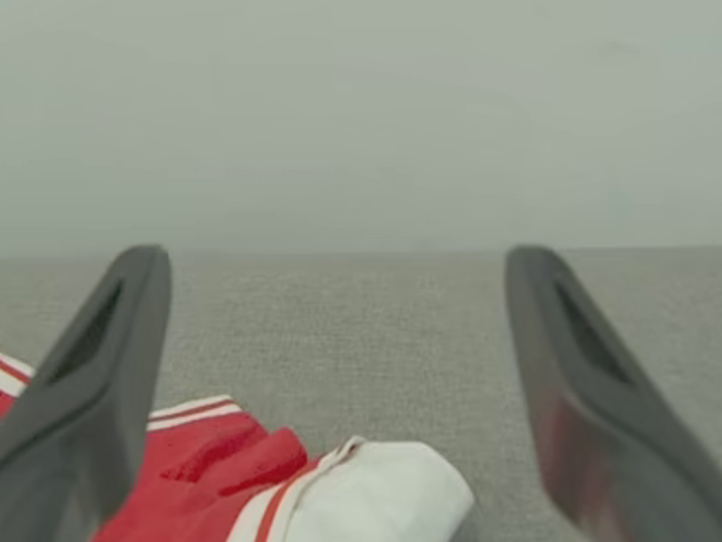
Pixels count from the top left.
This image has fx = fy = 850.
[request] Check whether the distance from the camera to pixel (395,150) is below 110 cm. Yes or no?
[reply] yes
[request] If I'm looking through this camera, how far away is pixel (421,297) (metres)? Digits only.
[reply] 0.438
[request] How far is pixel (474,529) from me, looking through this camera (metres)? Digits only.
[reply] 0.291
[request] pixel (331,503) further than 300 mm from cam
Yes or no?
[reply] no
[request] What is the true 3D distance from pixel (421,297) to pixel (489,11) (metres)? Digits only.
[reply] 0.268
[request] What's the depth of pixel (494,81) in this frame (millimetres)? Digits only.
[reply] 626
